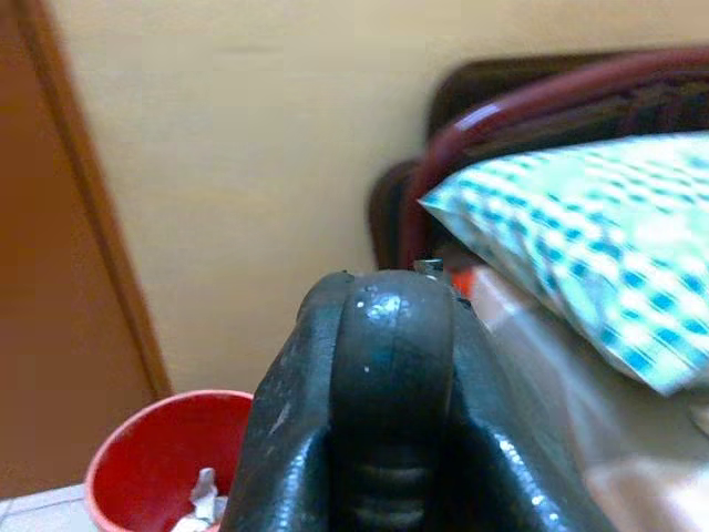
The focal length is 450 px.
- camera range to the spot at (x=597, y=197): 45.0 centimetres
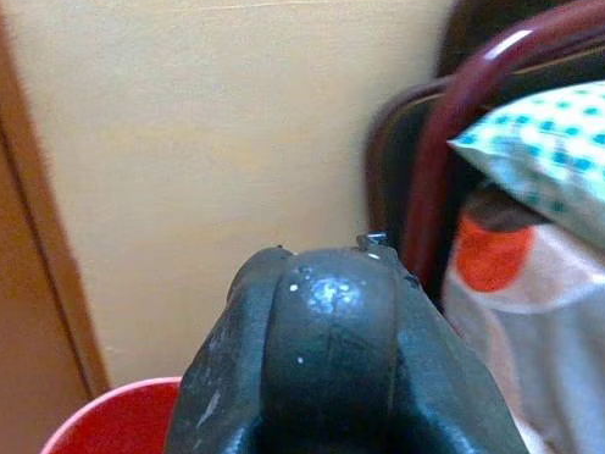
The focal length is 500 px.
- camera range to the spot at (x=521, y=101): 53.7 centimetres
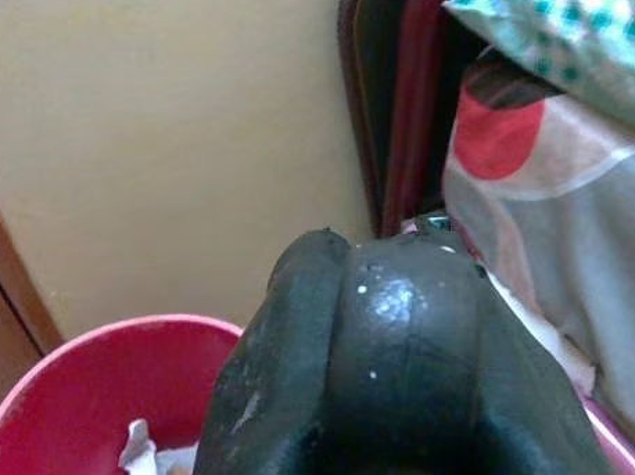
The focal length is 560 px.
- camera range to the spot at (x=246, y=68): 63.4 centimetres
